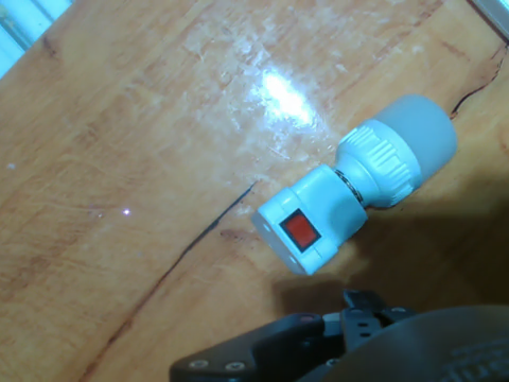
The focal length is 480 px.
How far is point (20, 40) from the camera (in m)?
0.318
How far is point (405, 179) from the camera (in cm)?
25.6
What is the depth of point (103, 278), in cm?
32.5
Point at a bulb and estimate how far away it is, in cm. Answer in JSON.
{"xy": [397, 149], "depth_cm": 25.3}
